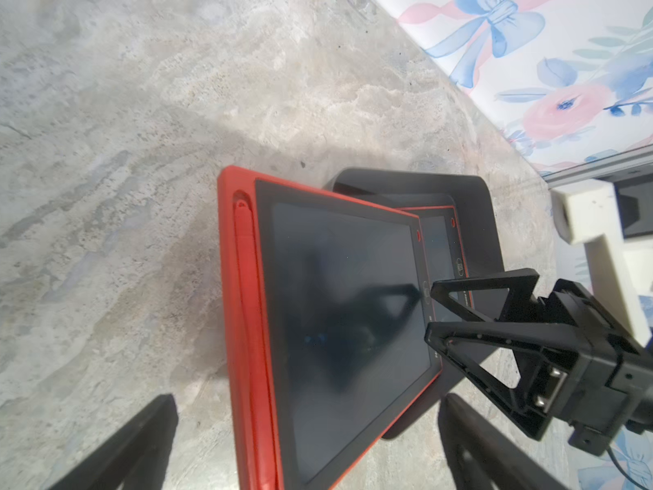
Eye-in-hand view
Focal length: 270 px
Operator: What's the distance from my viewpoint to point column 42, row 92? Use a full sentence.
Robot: From where the picture was taken, point column 42, row 92 is about 0.128 m away.
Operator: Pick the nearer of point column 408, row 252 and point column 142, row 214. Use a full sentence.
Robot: When point column 408, row 252 and point column 142, row 214 are compared by distance to the camera, the closer is point column 142, row 214.
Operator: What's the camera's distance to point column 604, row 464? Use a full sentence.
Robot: Relative to the camera, point column 604, row 464 sits at a depth of 0.558 m.
